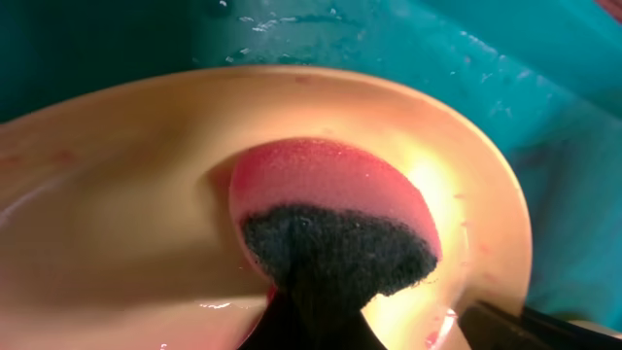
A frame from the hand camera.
what depth is the point at (121, 234) at
Use mm. Return JSON.
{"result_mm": 82}
quick q: the point at (169, 14) under 100 mm from the cam? Return JSON.
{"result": true}
Find which of the point at (34, 168) and the point at (460, 132) lies farther from the camera. Return JSON.
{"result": "point at (460, 132)"}
